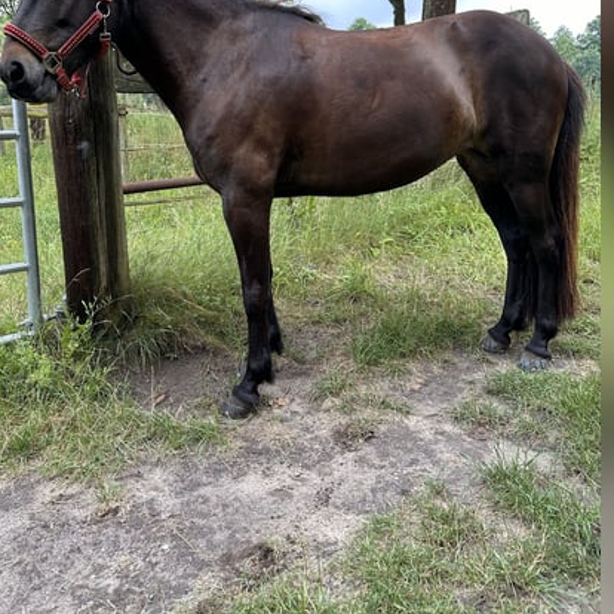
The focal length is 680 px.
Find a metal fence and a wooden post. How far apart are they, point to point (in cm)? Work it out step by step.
Metal fence: pixel (8, 203), depth ≈ 236.4 cm
Wooden post: pixel (91, 199), depth ≈ 241.5 cm
Offset in the image plane ≈ 27.7 cm
Depth offset = 241.5 - 236.4 = 5.1 cm
Total distance = √(offset in the image plane² + depth offset²) = √(27.7² + 5.1²) = 28.2 cm
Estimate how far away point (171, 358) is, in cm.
252.3
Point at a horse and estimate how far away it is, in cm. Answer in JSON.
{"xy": [313, 110], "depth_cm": 230.2}
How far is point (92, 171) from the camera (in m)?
2.42
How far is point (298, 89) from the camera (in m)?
2.28
